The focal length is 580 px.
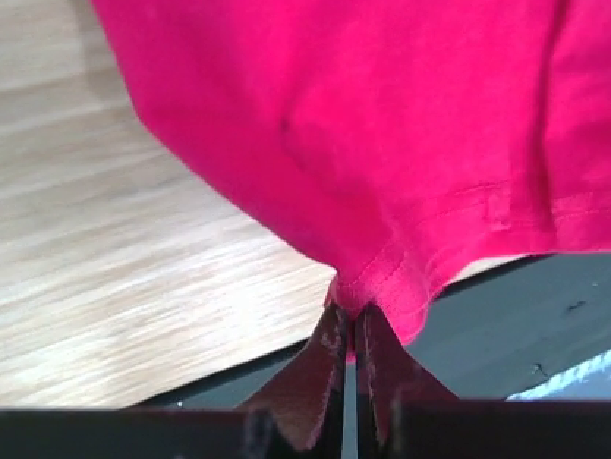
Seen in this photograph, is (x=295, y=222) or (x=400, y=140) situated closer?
(x=295, y=222)

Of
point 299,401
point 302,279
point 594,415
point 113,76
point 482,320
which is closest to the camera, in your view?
point 594,415

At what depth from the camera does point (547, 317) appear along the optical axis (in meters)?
0.29

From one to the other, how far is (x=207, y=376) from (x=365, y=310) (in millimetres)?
114

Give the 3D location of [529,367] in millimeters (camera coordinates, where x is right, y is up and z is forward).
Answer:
(127, -78, 314)

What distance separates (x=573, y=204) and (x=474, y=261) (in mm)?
52

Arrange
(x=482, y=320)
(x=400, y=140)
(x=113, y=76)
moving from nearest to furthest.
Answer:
(x=113, y=76) < (x=400, y=140) < (x=482, y=320)

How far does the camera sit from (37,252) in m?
0.17

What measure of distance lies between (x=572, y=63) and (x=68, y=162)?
16.7 cm

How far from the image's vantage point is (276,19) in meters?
0.16

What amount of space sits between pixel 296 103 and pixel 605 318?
243 mm

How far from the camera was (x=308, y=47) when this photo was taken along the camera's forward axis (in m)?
0.17

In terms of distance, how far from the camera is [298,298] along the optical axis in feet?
0.73

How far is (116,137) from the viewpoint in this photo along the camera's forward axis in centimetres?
16.1

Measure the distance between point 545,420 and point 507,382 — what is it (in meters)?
0.31

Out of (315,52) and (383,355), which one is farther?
(315,52)

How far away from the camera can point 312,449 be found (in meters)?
0.04

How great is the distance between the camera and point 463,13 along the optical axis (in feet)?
0.58

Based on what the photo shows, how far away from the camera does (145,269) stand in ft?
0.62

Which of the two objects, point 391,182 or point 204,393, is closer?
point 391,182

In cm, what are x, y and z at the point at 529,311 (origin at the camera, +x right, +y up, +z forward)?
(11.4, -4.2, 28.2)

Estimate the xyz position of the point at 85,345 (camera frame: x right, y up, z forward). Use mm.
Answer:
(-73, -39, 200)
